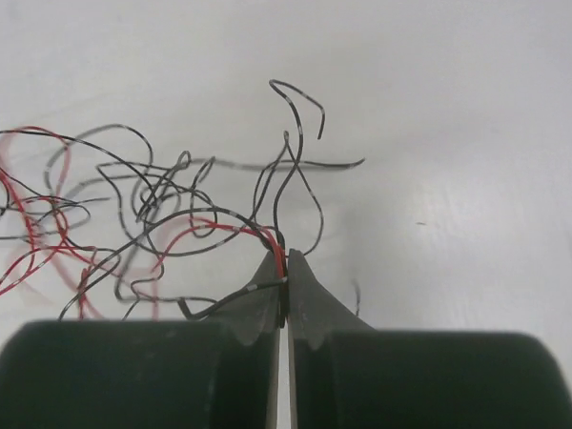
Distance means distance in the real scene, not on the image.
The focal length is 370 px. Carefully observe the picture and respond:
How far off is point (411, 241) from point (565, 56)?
148 millimetres

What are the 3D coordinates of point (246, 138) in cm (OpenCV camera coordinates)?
(-3.0, -5.7, 28.0)

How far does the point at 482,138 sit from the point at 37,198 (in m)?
0.361

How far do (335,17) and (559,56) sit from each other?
0.146 meters

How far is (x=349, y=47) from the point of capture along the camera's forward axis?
26.2cm

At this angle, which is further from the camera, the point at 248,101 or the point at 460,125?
the point at 248,101

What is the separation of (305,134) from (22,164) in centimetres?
25.8

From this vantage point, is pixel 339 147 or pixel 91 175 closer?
pixel 339 147

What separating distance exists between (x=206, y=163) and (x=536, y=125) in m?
0.227

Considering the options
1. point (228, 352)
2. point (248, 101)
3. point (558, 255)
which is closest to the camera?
point (228, 352)

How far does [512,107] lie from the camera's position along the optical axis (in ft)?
0.781

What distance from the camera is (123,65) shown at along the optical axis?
1.001 ft

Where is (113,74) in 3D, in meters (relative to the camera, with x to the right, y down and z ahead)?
(-0.142, -0.116, 0.307)

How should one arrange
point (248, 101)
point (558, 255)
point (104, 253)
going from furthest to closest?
point (104, 253)
point (248, 101)
point (558, 255)

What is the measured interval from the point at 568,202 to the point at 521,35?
0.110 metres

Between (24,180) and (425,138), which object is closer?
(425,138)

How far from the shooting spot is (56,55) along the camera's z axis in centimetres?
32.1

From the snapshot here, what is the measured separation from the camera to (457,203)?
246 millimetres

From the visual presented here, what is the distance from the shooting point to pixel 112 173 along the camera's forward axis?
30.8 centimetres

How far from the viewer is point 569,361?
0.231m

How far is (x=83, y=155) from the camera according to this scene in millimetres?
315

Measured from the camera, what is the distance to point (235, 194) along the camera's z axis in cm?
28.2

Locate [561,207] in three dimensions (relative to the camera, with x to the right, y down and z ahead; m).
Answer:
(0.174, -0.004, 0.231)
